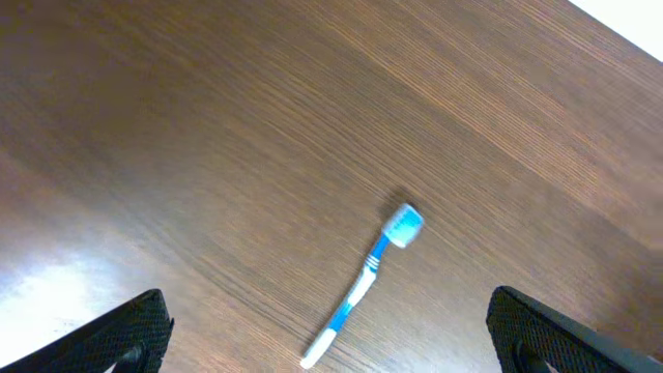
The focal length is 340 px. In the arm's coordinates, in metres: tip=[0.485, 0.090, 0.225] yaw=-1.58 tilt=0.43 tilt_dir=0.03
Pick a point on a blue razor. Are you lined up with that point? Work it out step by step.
Blue razor: at (404, 226)
Going straight down, the gripper lands at: (335, 215)
Error right in the image ≈ 0.065 m
Error up in the image ≈ -0.008 m
Image right, in the arm's axes = (cos(yaw), sin(yaw)) = (cos(-1.58), sin(-1.58)) = (-0.009, -1.000)
Image up, in the arm's axes = (-sin(yaw), cos(yaw)) = (1.000, -0.009)
Move = error right × image right + error up × image up = 0.065 × (-0.009, -1.000) + (-0.008) × (1.000, -0.009) = (-0.009, -0.065) m
Target = tip + move = (0.485, 0.090) + (-0.009, -0.065) = (0.476, 0.025) m
Length of the move = √((-0.009)² + (-0.065)²) = 0.066 m
Lined up (within 0.02 m)? 0.066 ≥ 0.02, so no
